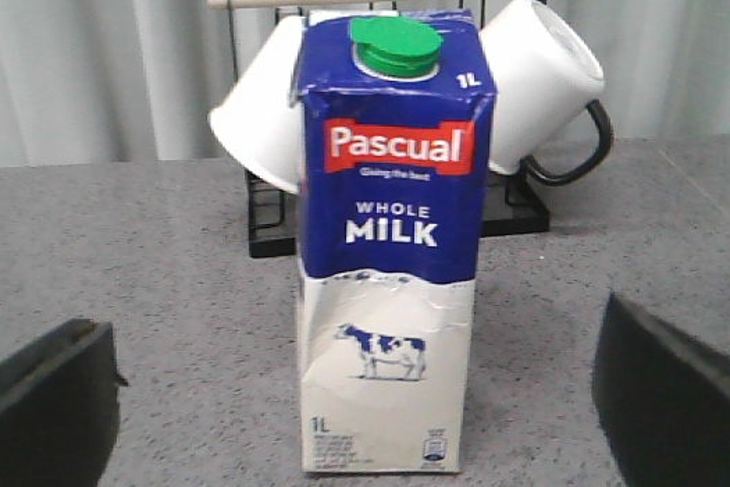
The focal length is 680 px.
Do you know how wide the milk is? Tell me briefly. Looks like 7 cm.
